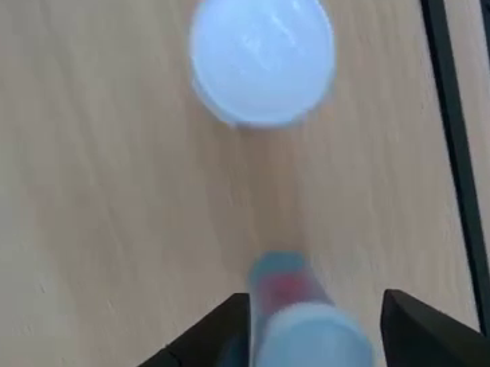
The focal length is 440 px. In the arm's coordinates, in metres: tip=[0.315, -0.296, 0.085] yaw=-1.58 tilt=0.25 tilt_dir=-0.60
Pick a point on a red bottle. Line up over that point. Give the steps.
Red bottle: pixel (308, 355)
Where the gripper would land: (318, 308)
Error right in the image ≈ -0.007 m
Error up in the image ≈ -0.003 m
Image right, in the arm's axes = (cos(yaw), sin(yaw)) = (cos(-1.58), sin(-1.58)) = (-0.009, -1.000)
Image up, in the arm's axes = (-sin(yaw), cos(yaw)) = (1.000, -0.009)
Move = error right * image right + error up * image up = -0.007 * (-0.009, -1.000) + (-0.003) * (1.000, -0.009) = (-0.003, 0.007) m
Goal = tip + move = (0.315, -0.296) + (-0.003, 0.007) = (0.312, -0.289) m
Distance to move = sqrt((-0.003)^2 + 0.007^2) = 0.008 m
Lined up already (within 0.02 m)? 0.008 < 0.02, so yes
